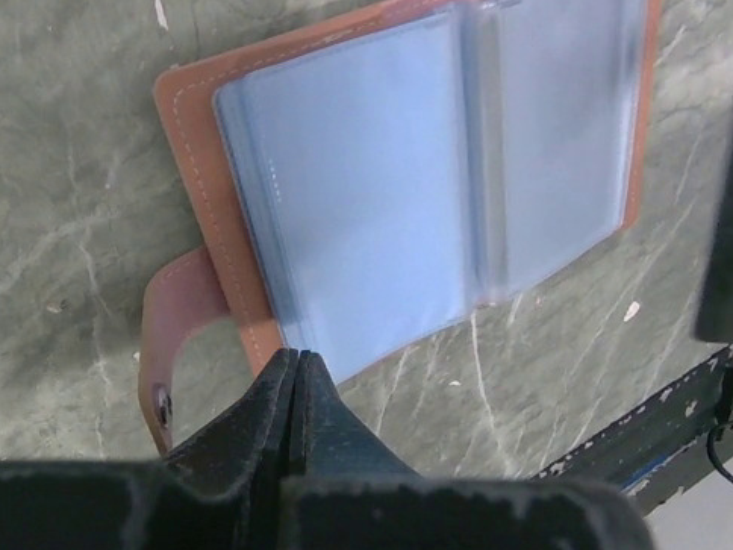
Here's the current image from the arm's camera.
Operator: Is the spot at pixel <182, 429> at a shallower depth than the spot at pixel <352, 503>? Yes or no?
Robot: no
Operator: Is the spot at pixel <518, 78> at a shallower depth than the spot at pixel <87, 270>? Yes or no?
Robot: no
Operator: Is the spot at pixel <697, 209> at a shallower depth than the spot at pixel <330, 358>? Yes or no?
Robot: no
Operator: Report the depth value at the spot at pixel <29, 221>. Answer in cm. Reply in plain English.
Robot: The estimated depth of the spot at pixel <29, 221> from the camera is 12.3 centimeters.
Operator: How far is the spot at pixel <182, 429> located from the spot at pixel <87, 270>? Answer in cm. Reply in plain English.
Robot: The estimated distance from the spot at pixel <87, 270> to the spot at pixel <182, 429> is 5.8 centimeters.
Operator: So how far is the spot at pixel <518, 78> from the spot at pixel <29, 221>? Answer in cm. Reply in plain English.
Robot: Straight-line distance, the spot at pixel <518, 78> to the spot at pixel <29, 221>: 13.4 centimeters.
